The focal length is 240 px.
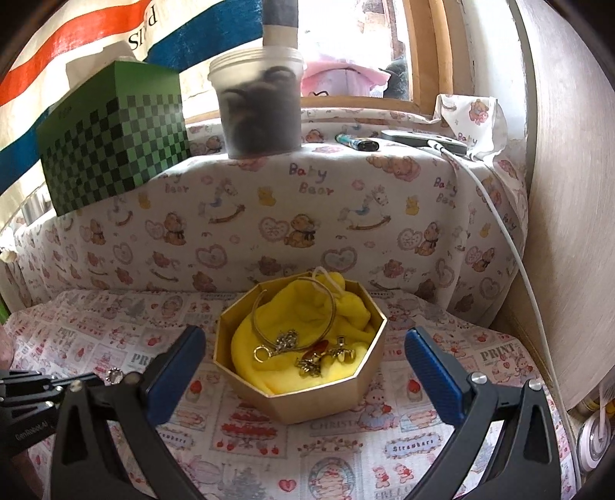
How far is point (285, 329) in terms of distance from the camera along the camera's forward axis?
0.20 m

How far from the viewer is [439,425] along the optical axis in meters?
0.12

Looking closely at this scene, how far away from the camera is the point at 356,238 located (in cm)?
22.0

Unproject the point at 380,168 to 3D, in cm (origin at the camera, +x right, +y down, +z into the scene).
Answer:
(6.2, -7.6, 18.0)

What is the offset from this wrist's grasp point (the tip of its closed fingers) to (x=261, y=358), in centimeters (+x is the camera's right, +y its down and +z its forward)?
(-3.4, 3.7, 3.3)

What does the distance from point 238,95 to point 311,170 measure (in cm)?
9.8

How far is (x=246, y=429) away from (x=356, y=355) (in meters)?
0.09

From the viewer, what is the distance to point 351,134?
0.26 meters

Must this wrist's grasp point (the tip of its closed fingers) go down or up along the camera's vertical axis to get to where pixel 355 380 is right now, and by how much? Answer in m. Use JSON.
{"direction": "down", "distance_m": 0.031}

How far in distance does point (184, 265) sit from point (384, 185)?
0.732 ft

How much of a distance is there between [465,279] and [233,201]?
0.28 metres

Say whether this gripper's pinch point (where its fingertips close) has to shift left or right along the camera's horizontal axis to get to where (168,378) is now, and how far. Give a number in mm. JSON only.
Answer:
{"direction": "left", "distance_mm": 52}

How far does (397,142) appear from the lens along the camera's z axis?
0.680 feet

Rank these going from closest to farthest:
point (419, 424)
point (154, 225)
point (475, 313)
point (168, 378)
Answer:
point (168, 378)
point (419, 424)
point (154, 225)
point (475, 313)

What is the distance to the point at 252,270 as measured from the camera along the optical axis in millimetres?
243

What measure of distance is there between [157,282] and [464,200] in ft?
1.18

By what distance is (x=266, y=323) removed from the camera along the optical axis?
7.46 inches

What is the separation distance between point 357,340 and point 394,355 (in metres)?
0.05

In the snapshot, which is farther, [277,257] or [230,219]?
[277,257]

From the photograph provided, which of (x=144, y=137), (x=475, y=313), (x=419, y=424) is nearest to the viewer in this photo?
(x=419, y=424)

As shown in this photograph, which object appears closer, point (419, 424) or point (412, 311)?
point (419, 424)

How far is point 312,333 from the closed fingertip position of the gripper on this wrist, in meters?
0.07

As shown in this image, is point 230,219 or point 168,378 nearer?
point 168,378

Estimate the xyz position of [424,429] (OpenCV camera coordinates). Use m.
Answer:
(0.084, 0.120, 0.119)

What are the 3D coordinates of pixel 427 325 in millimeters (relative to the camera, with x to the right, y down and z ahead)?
(123, 66, 209)

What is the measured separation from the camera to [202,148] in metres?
0.27

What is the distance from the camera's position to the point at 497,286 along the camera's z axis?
0.23m
